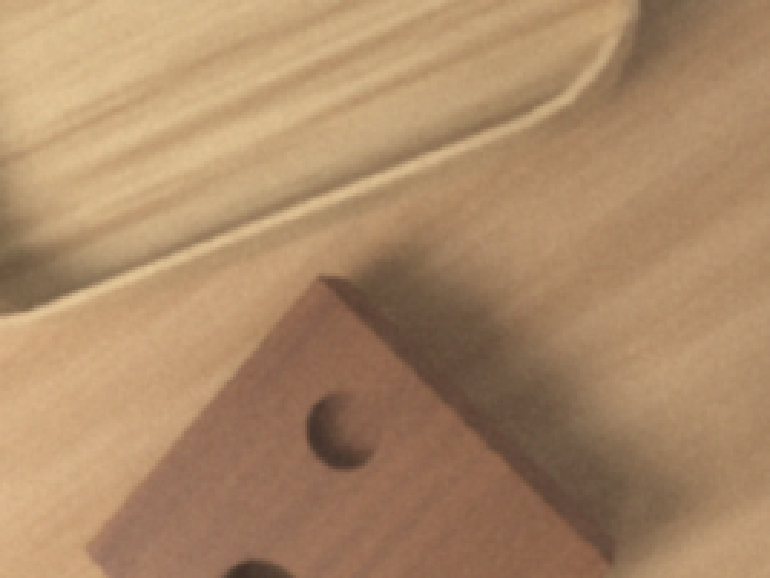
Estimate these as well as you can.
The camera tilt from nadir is 17 degrees.
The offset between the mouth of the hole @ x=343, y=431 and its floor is 0.2 in.
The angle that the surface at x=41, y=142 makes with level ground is 0 degrees.
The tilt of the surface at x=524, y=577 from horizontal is 0 degrees.
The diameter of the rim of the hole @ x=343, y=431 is 0.7 in.
